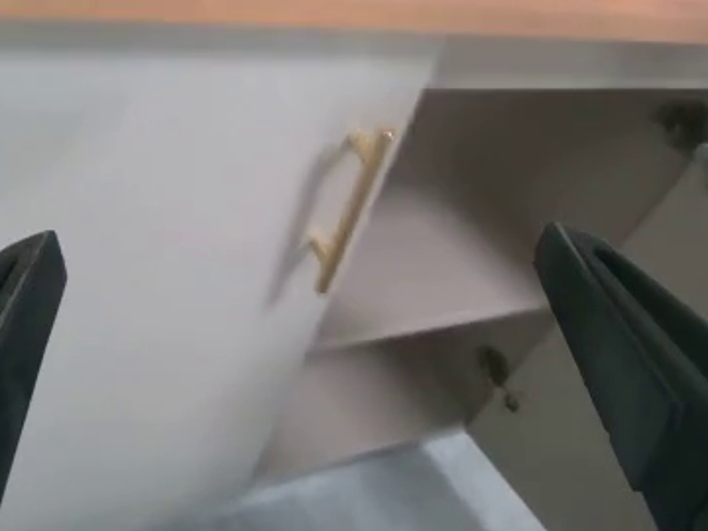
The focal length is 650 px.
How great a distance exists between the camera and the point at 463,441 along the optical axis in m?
1.178

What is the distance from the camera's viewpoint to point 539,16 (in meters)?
0.386

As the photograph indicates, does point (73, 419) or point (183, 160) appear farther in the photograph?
point (73, 419)

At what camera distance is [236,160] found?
1.266ft

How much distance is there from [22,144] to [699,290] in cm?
66.4

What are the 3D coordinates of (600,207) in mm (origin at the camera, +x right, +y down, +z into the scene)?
(279, -66, 791)

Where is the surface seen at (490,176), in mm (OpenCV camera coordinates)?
(181, -121, 915)

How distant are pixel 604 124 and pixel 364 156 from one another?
44.5 cm

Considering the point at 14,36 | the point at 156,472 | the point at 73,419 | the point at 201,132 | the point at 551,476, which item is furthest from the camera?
the point at 551,476

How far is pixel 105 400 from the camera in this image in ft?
1.712

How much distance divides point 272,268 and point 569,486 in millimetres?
623

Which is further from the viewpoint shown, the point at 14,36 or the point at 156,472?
the point at 156,472

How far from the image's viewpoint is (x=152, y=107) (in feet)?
1.081

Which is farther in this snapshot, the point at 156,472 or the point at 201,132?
the point at 156,472

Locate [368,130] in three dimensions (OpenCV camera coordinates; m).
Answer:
(0.008, -0.086, 0.419)

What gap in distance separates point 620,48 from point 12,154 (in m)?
0.415

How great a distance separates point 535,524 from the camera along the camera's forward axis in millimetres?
1103

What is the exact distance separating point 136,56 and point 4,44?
0.061 metres

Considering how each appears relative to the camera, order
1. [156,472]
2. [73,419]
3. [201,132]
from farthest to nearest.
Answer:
[156,472] > [73,419] > [201,132]

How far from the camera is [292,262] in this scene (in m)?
0.489

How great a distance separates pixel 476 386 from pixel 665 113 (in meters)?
0.469

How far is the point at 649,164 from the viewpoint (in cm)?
72.5

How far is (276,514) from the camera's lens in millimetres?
951
